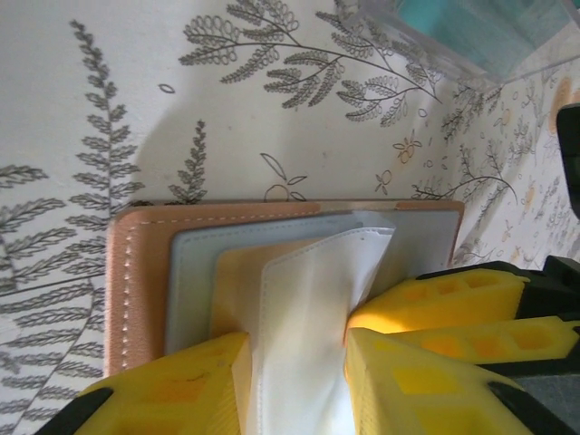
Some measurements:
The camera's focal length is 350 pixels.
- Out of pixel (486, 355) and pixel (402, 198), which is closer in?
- It's pixel (486, 355).
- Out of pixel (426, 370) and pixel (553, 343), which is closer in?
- It's pixel (426, 370).
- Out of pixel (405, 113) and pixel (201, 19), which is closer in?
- It's pixel (201, 19).
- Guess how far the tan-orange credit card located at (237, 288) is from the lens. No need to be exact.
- 9 centimeters from the camera.
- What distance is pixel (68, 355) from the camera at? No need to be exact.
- 7 centimeters from the camera.
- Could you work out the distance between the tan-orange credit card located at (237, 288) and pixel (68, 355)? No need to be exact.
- That's roughly 4 centimeters.
